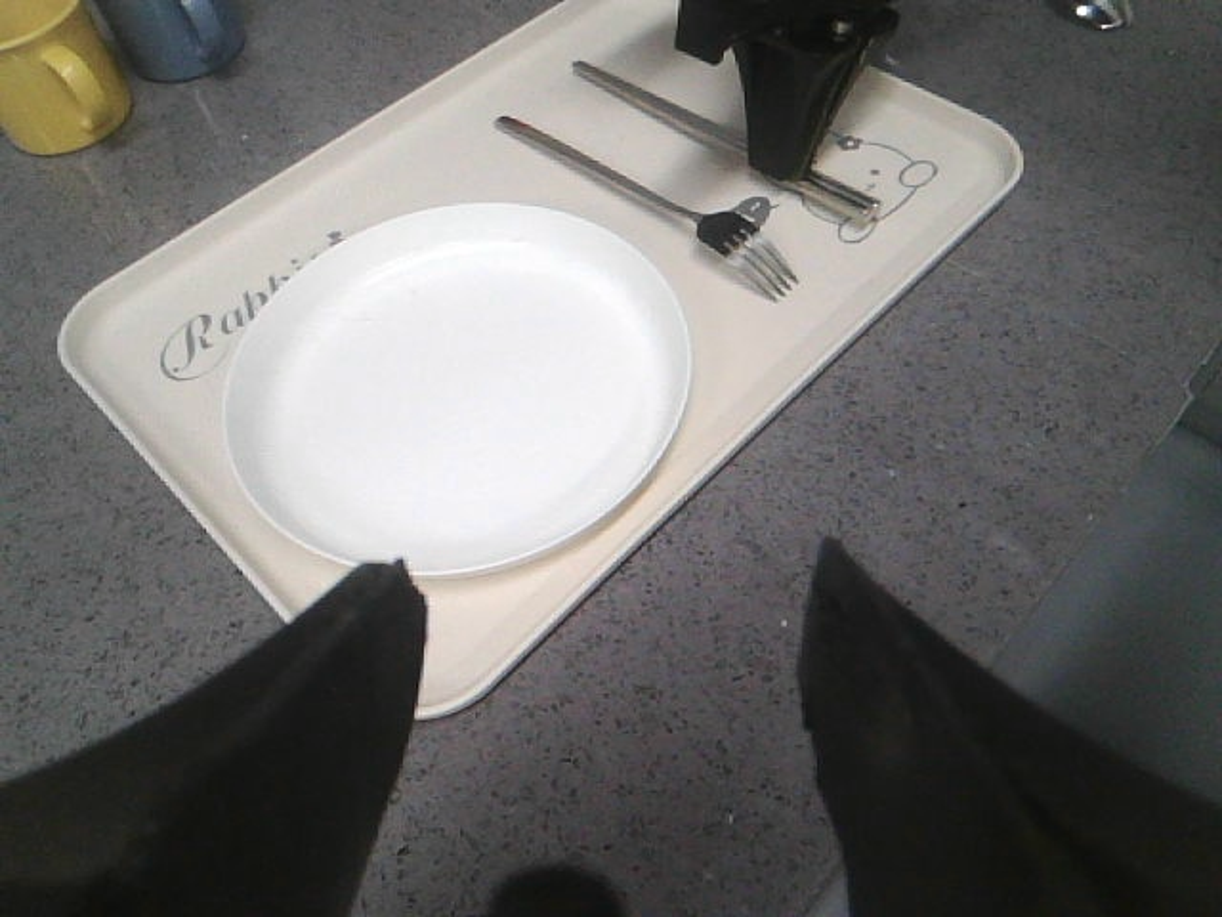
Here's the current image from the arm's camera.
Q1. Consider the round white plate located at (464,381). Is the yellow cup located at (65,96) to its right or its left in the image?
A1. left

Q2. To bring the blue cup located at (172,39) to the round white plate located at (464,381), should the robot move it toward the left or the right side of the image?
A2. right

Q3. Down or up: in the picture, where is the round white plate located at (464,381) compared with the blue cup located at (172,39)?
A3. down

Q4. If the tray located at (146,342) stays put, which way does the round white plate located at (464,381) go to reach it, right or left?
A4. left

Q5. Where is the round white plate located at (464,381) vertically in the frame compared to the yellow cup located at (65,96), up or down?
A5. down

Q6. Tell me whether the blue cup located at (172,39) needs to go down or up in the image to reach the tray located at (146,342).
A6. down

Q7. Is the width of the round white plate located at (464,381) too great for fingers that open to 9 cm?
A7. yes

